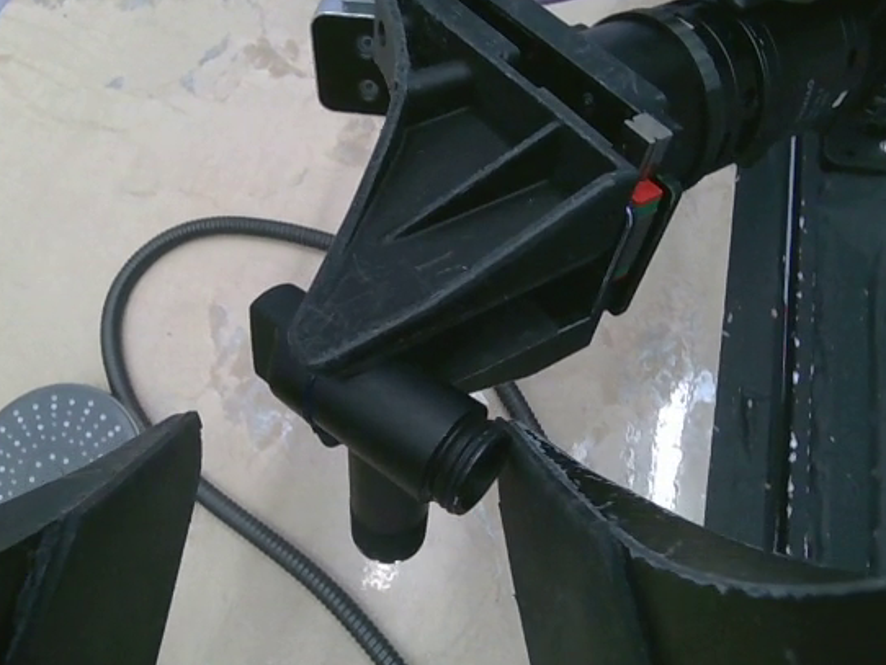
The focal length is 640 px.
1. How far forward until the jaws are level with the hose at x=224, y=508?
Looking down the gripper's axis, the fingertips are behind the hose at x=224, y=508 by 9.4 centimetres.
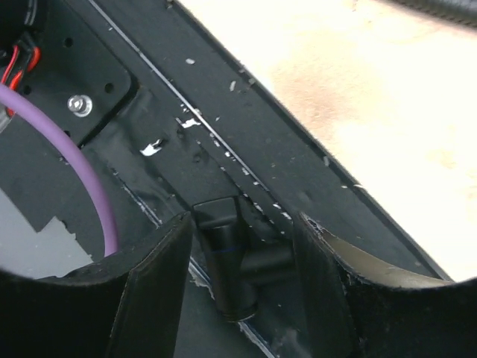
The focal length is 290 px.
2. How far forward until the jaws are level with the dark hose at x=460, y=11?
Looking down the gripper's axis, the fingertips are behind the dark hose at x=460, y=11 by 8.3 centimetres.
